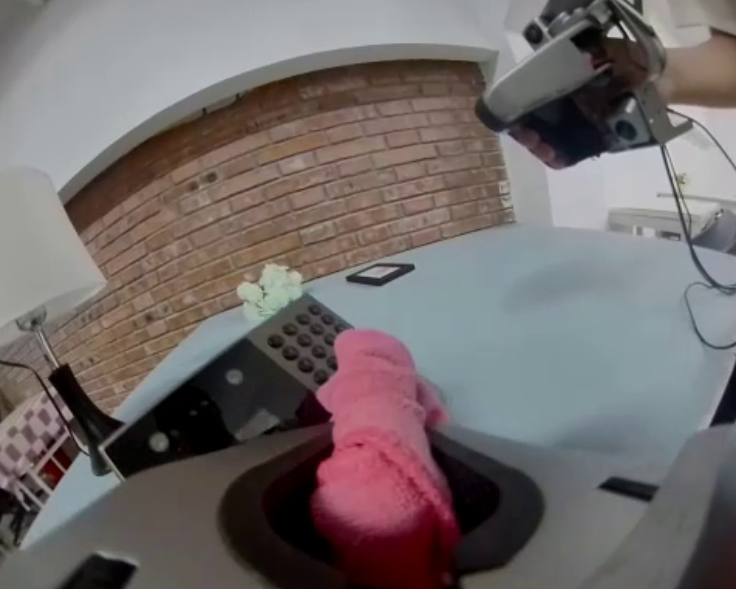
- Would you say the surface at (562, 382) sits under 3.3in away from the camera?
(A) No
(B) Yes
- A
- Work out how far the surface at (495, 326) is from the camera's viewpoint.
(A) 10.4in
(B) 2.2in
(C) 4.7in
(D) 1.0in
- A
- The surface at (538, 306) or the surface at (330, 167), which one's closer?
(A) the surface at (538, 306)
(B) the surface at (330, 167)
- A
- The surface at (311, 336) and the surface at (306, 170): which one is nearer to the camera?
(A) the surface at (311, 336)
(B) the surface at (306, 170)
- A
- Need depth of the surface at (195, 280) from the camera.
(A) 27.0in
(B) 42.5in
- A
